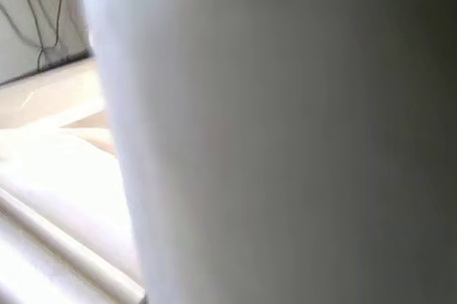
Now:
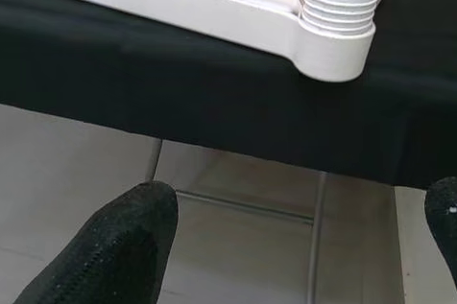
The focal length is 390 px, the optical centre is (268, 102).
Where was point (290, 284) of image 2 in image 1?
out of view
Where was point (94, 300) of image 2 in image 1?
on the gripper
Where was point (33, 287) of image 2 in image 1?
on the gripper
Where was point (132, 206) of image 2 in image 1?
on the gripper
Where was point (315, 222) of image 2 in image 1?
out of view
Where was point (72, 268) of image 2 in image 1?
on the gripper
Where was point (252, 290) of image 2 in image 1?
out of view
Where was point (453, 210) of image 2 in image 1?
on the gripper
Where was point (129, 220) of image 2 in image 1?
on the gripper
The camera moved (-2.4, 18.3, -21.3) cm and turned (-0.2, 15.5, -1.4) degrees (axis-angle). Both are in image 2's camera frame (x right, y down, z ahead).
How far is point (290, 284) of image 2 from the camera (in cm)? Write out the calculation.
Match in image 1: out of view, so can't triangulate
Depth by eye ≈ 84.2 cm
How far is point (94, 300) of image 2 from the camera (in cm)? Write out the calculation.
Match in image 1: it moves with the camera, so can't triangulate
Depth by eye ≈ 6.3 cm
